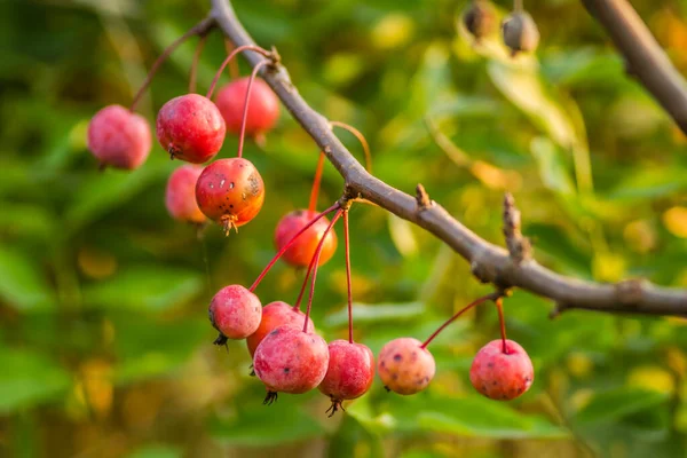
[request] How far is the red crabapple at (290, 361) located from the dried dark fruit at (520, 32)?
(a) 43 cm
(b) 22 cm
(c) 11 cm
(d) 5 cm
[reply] (c) 11 cm
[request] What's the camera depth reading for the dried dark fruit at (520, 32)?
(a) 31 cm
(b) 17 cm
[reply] (a) 31 cm
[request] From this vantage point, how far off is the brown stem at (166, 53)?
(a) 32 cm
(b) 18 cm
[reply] (a) 32 cm
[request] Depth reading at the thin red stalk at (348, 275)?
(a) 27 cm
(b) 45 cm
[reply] (a) 27 cm
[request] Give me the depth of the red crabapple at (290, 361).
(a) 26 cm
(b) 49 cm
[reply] (a) 26 cm
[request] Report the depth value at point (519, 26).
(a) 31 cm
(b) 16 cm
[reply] (a) 31 cm
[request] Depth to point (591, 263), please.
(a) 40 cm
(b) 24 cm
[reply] (a) 40 cm
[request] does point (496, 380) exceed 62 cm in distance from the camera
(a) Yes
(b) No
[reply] (b) No
